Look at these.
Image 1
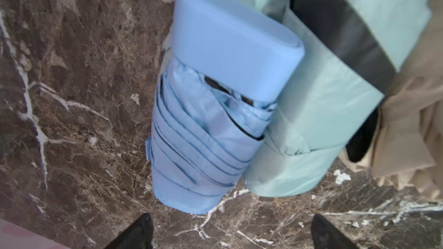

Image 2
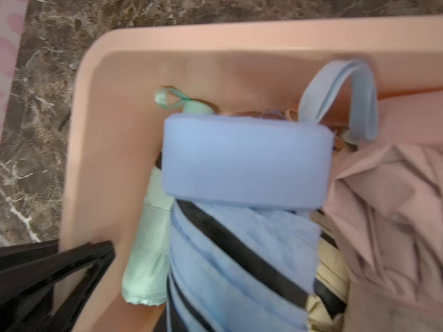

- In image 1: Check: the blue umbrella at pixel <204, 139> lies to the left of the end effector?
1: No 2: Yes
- 2
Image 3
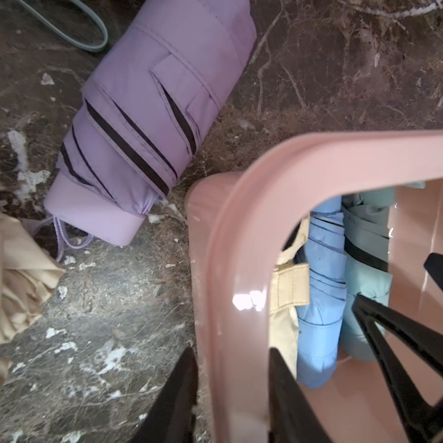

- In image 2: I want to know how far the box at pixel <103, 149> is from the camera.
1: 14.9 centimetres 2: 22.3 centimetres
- 1
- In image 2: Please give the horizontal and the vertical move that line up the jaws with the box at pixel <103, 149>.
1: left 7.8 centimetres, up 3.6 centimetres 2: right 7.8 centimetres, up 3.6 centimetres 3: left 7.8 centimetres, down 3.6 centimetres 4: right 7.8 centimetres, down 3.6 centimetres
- 1
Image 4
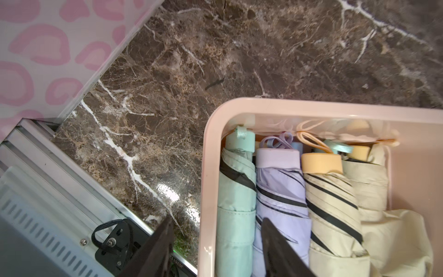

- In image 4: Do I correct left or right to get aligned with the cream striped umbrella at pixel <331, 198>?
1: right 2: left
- 1
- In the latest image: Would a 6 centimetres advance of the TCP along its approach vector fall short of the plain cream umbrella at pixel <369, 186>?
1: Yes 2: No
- 1
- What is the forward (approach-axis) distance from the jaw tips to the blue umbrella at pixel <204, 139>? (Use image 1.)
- 1.3 centimetres
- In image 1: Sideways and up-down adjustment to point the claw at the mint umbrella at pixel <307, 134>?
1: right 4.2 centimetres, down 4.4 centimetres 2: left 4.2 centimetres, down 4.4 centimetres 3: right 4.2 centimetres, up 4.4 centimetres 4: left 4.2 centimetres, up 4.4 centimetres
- 3
